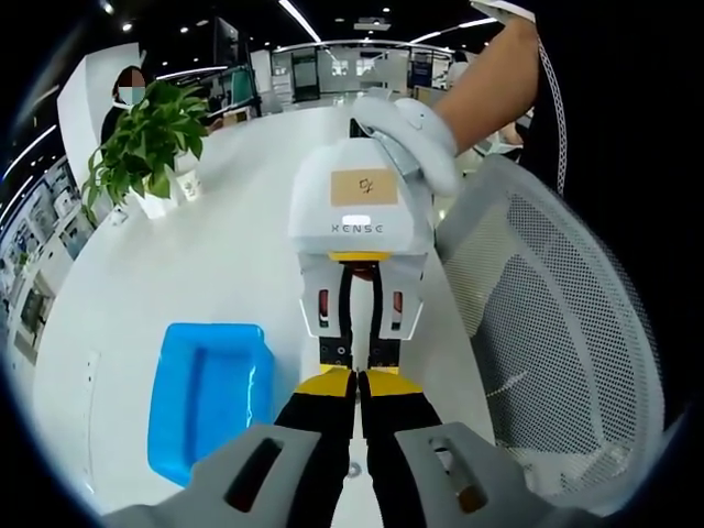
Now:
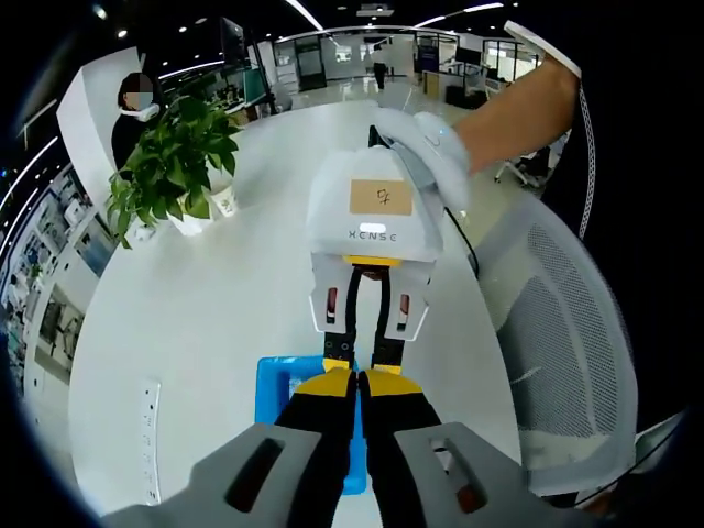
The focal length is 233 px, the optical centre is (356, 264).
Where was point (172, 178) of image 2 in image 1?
[137, 151]
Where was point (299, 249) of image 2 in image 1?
[246, 227]
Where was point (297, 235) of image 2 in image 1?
[247, 215]
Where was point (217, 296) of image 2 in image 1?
[161, 272]
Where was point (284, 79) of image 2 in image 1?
[279, 89]
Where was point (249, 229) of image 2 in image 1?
[205, 211]
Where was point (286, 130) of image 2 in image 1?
[266, 129]
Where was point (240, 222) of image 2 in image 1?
[199, 206]
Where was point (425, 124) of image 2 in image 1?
moved
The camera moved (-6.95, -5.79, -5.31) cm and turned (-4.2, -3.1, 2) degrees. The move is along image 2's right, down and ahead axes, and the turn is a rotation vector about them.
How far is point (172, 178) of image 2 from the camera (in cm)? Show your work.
Same point in image 1: (137, 151)
Lens distortion: too large to triangulate
Depth by eye ≈ 30.4 cm
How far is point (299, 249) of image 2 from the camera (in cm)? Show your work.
Same point in image 1: (246, 227)
Lens distortion: too large to triangulate
Depth by eye ≈ 43.5 cm
